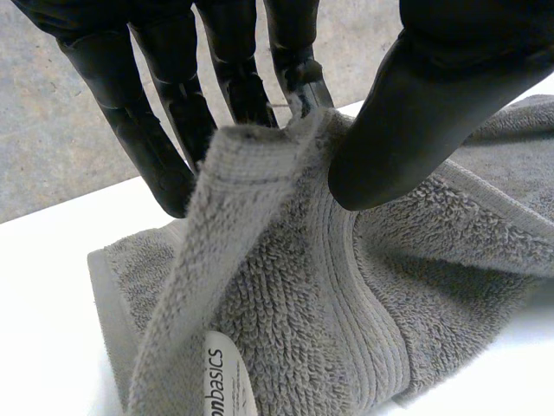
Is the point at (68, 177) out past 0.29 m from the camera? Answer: yes
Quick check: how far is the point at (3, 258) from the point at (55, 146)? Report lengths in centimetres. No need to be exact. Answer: 19 cm
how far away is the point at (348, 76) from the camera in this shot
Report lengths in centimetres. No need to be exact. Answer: 78 cm
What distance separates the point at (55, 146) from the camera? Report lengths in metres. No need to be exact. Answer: 0.52 m
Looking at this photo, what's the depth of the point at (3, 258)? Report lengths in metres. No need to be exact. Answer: 0.43 m
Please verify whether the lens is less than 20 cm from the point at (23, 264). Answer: no
